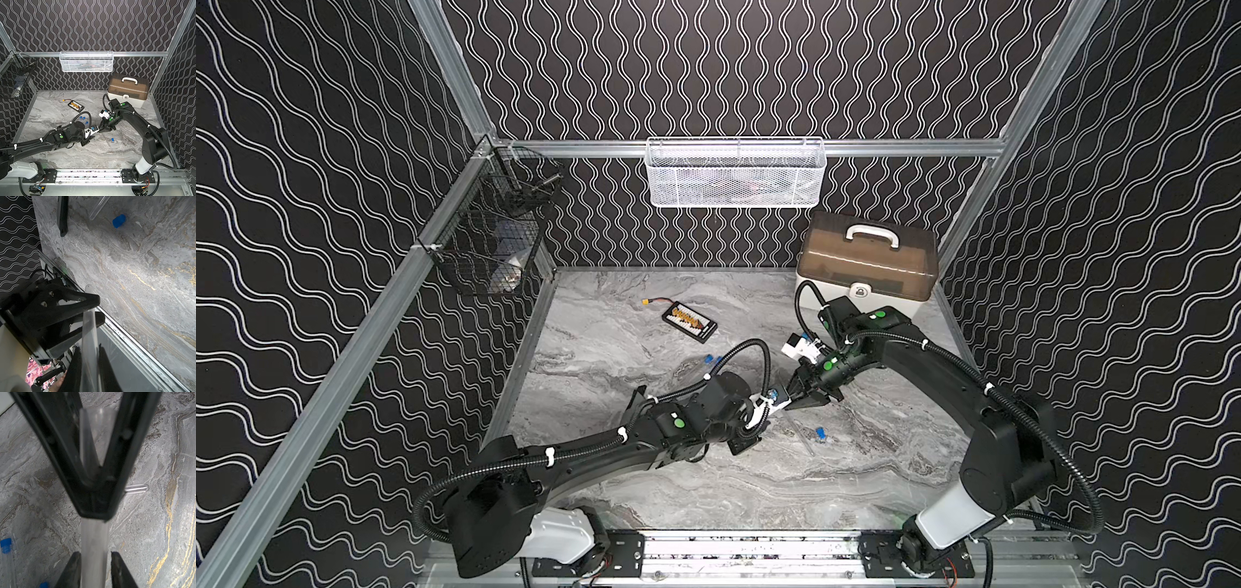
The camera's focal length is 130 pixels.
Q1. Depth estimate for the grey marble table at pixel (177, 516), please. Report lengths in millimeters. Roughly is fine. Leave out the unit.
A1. 215

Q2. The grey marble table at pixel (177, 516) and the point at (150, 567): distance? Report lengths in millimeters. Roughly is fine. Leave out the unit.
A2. 84

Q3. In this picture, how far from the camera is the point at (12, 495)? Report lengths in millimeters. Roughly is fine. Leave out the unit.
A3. 270

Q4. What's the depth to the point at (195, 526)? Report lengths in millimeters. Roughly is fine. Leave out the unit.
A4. 208

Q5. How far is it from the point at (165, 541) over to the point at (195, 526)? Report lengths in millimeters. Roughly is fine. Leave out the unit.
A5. 52

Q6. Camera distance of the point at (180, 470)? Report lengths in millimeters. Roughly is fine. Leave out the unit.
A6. 238

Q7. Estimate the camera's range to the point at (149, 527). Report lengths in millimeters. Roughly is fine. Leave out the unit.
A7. 216

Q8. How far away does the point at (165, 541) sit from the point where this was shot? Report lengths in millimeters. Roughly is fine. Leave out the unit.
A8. 207

